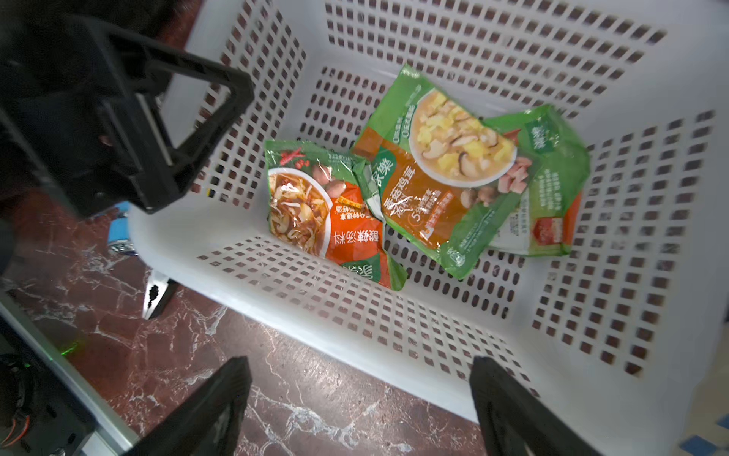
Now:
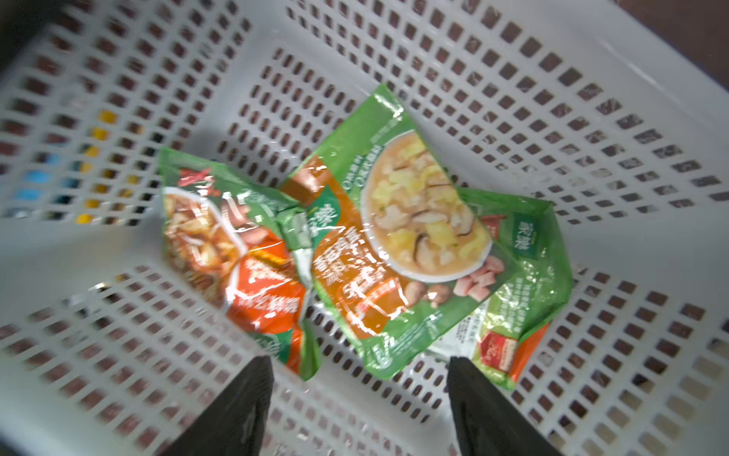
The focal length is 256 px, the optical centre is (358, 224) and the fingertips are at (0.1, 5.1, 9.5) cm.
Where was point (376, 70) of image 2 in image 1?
[398, 55]
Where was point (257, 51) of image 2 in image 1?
[311, 71]
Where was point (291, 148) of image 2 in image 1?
[346, 128]
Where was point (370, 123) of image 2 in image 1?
[402, 93]
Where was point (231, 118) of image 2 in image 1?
[300, 120]
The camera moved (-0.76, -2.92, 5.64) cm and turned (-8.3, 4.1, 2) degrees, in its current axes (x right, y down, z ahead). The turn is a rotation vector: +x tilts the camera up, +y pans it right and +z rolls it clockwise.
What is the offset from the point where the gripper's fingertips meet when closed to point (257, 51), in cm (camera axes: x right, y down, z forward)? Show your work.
In image 1: (311, 71)
Lens distortion: small, but non-square pixels can throw off triangulation
Estimated depth: about 19.5 cm
Right of the camera: about -7.7 cm
Down from the camera: about -12.3 cm
Offset = (right, down, depth) - fingertips = (-7.7, -12.3, 19.5) - (0.1, 5.1, 9.5) = (-7.8, -17.4, 10.0) cm
Between the fingers? no
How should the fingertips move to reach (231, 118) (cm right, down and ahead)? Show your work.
In image 1: (300, 120)
Lens distortion: small, but non-square pixels can throw off triangulation
Estimated depth: about 20.0 cm
Right of the camera: about -9.9 cm
Down from the camera: about -7.7 cm
Offset = (right, down, depth) - fingertips = (-9.9, -7.7, 20.0) - (0.1, 5.1, 9.5) = (-10.0, -12.8, 10.5) cm
Between the fingers? no
